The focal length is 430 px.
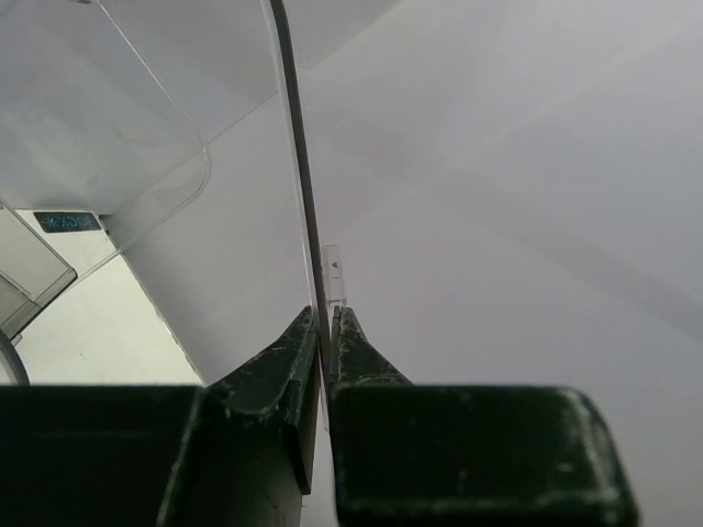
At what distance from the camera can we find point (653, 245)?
603 millimetres

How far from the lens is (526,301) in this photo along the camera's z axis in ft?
2.110

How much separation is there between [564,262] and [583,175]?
129 mm

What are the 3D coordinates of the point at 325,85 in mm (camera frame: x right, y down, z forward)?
(-28, -287, 676)

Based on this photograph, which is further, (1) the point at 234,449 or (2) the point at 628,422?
(2) the point at 628,422

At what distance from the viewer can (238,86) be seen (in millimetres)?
606

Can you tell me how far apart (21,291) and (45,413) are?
378mm

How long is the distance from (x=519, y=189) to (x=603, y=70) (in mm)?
199

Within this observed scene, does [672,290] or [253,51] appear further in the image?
[672,290]

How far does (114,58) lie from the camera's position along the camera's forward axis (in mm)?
421

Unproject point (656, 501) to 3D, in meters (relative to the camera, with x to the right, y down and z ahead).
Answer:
(0.459, 0.343, 0.627)

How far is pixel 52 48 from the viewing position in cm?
36.8

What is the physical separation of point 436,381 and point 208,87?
1.779 feet

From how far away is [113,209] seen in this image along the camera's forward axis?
2.403ft

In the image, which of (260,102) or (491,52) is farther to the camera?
(260,102)

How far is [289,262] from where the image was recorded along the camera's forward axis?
71.2cm

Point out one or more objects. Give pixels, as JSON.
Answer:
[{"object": "clear lid", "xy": [288, 132]}]

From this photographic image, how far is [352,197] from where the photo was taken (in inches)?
26.93
